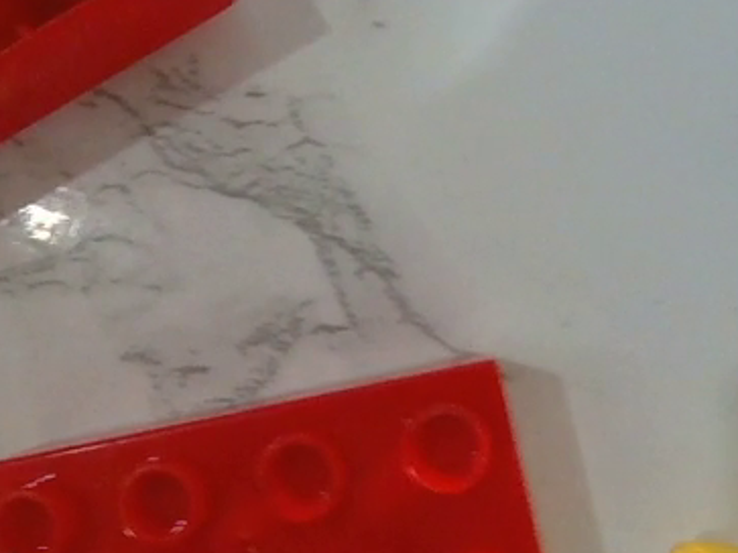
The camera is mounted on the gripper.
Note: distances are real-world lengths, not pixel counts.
point-to-point distance pixel (310, 29)–pixel (234, 175) = 0.023 m.
pixel (194, 102) range from camera = 0.112 m.
pixel (310, 29)/pixel (94, 523) closer to camera = Pixel (94, 523).
real distance pixel (533, 279) to pixel (456, 247) = 0.011 m.
